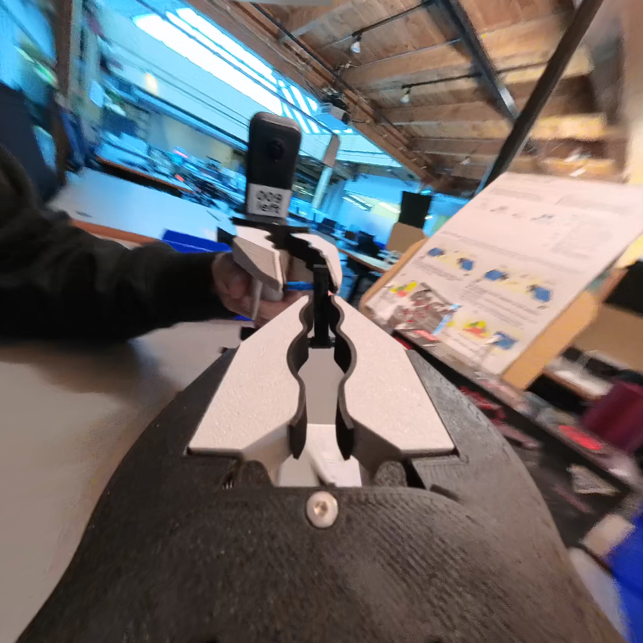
- estimated 3D distance, the point at [377, 492] to the pale table located at [69, 400]: 12.8 inches
- the pale table located at [69, 400] z distance from camera: 10.1 inches
- the point at [558, 312] vs the point at [377, 492] closest: The point at [377, 492]
